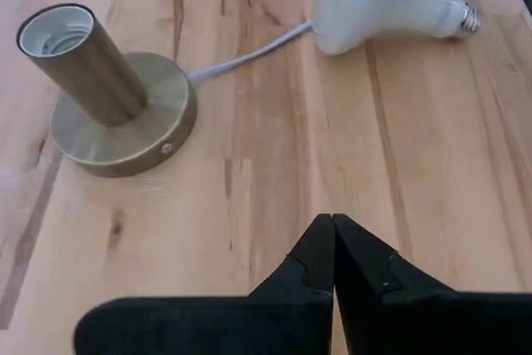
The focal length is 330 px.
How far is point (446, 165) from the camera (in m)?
0.214
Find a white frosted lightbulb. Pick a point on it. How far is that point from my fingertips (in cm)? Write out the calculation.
Where the fingertips would meet: at (333, 233), depth ≈ 11.0 cm
White frosted lightbulb: at (357, 13), depth ≈ 22.1 cm
Ahead = object depth - fingertip depth = 22.1 - 11.0 = 11.1 cm
Right of the fingertips ≈ 2.7 cm
Down from the fingertips ≈ -12.9 cm
Distance = sqrt(ahead^2 + right^2 + down^2) = sqrt(11.1^2 + 2.7^2 + (-12.9)^2) = 17.2 cm
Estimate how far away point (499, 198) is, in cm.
20.3
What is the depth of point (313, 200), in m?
0.207
